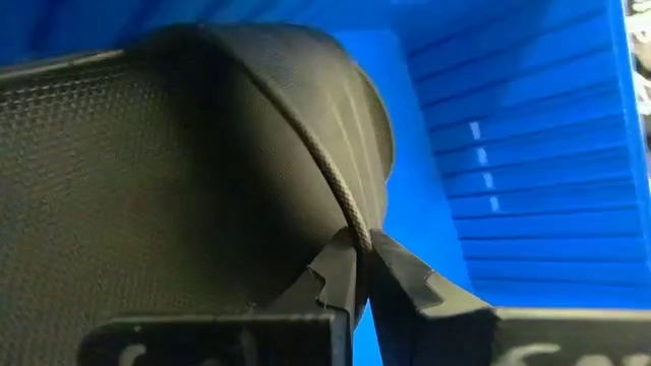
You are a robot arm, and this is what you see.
- the surface at <48, 221> z-depth: 101mm
- the surface at <341, 308>/the surface at <361, 204> closer to camera: the surface at <341, 308>
- depth reading for the surface at <447, 301>: 61mm
- range delta the surface at <90, 153> minus the surface at <430, 321>: 58mm
- the surface at <308, 201> depth (from camera): 135mm
- line length the surface at <308, 201> to the surface at <447, 301>: 81mm
- d(the surface at <48, 221>, the surface at <430, 321>): 114mm
